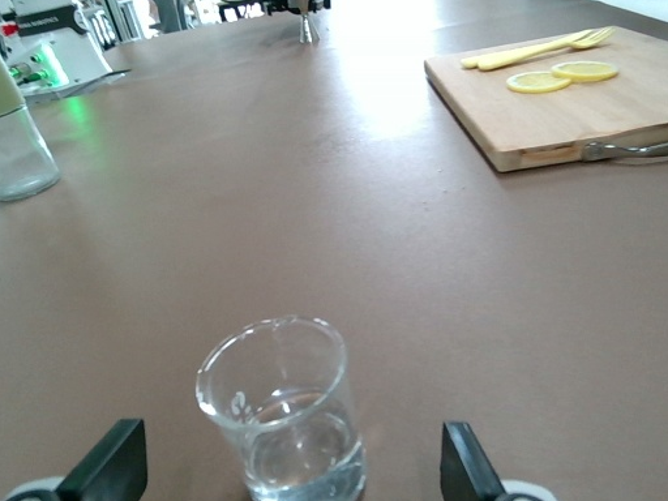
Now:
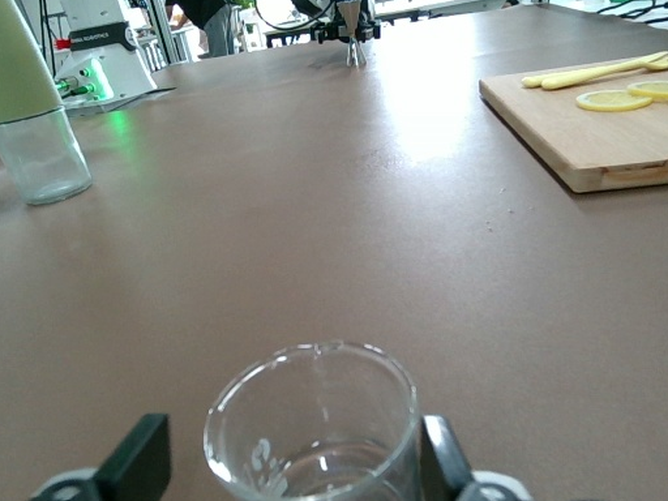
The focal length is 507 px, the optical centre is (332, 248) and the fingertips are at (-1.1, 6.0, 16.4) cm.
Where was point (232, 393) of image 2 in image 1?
[214, 359]
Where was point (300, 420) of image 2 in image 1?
[265, 377]
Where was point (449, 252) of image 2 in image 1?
[391, 231]
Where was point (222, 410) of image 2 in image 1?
[208, 370]
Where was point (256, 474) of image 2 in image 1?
[235, 417]
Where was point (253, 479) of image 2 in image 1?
[234, 419]
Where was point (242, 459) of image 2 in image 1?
[224, 406]
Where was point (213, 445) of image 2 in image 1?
[203, 393]
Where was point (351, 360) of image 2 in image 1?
[301, 330]
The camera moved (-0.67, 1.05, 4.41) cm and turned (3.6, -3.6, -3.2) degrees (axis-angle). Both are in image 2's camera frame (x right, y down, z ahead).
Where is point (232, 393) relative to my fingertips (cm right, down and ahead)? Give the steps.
In image 1: (214, 359)
Lens distortion: small
Without the rotation = (214, 359) rotated by (-3.6, 3.6, 3.2) degrees = (239, 385)
Disparity in y = 385 − 393 = -8 px, too small to triangulate
Depth by eye ≈ 16.0 cm
Right of the camera = (x − centre x) × depth ÷ focal length = (232 − 332) × 16.0 ÷ 507 = -3.2 cm
Down from the camera = (y − centre y) × depth ÷ focal length = (393 − 248) × 16.0 ÷ 507 = 4.6 cm
From the fingertips = (right, down, depth) − fingertips = (-3.2, 4.6, 16.0) − (-1.1, 6.0, 16.4) = (-2.1, -1.4, -0.4) cm
Would closing now pinch that exact spot? maybe
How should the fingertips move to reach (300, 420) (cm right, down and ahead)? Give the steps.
In image 1: (265, 377)
Lens distortion: small, but the point shifts too little to triangulate reliably
Depth by eye ≈ 17.5 cm
Right of the camera = (x − centre x) × depth ÷ focal length = (300 − 332) × 17.5 ÷ 507 = -1.1 cm
Down from the camera = (y − centre y) × depth ÷ focal length = (420 − 248) × 17.5 ÷ 507 = 5.9 cm
From the fingertips = (right, down, depth) − fingertips = (-1.1, 5.9, 17.5) − (-1.1, 6.0, 16.4) = (0.0, -0.1, 1.1) cm
Would closing now pinch that exact spot? maybe
